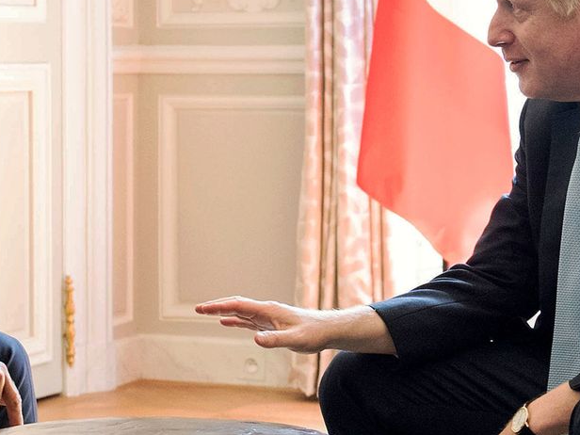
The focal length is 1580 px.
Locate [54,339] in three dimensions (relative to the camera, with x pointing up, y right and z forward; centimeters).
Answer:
(-33, -64, 423)

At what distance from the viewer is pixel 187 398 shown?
14.2 feet

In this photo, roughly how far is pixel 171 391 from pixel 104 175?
634mm

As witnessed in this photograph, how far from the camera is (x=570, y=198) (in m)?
2.11

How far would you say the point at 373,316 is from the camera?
7.06 feet

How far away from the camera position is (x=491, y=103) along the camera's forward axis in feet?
13.0

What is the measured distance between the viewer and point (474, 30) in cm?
400

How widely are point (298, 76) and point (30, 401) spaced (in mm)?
2269

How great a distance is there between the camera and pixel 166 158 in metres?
4.53

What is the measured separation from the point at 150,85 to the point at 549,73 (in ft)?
8.43

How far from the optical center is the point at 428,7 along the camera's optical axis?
3.98 m

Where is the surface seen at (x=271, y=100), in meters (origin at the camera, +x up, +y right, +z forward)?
(0.33, -0.05, 4.42)

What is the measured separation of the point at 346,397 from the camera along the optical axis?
216 centimetres

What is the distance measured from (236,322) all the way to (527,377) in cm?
41

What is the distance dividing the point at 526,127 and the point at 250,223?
2.32 metres

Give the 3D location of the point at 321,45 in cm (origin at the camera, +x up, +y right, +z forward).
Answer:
(46, 8, 426)

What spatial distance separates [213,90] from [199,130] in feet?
0.40

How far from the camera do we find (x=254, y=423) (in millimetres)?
1846
